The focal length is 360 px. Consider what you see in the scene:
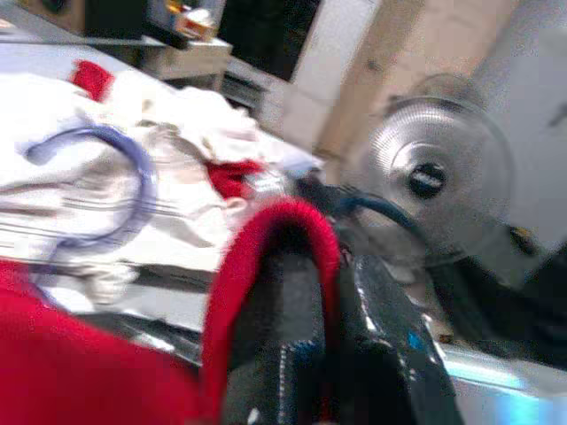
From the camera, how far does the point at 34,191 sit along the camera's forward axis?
1.144 ft

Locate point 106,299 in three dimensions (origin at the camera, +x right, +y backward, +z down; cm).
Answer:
(-16.4, -33.4, 8.0)

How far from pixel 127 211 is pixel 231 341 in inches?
14.69

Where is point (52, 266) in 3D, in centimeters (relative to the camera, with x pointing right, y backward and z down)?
(-21.2, -33.0, 4.8)

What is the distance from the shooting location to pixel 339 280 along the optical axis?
0.230ft

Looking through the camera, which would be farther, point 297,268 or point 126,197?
point 126,197

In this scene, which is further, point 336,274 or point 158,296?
point 158,296

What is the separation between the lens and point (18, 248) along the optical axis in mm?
326

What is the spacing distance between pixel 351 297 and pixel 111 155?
40.9 cm

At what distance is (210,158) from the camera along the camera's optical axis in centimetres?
52.5

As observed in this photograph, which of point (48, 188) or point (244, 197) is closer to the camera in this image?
point (48, 188)

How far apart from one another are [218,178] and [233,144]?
0.069 meters

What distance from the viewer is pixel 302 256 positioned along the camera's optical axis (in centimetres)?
7.5

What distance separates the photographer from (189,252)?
1.275 feet

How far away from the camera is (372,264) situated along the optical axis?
0.243ft

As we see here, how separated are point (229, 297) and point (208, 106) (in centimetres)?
66.5

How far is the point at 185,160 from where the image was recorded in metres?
0.510
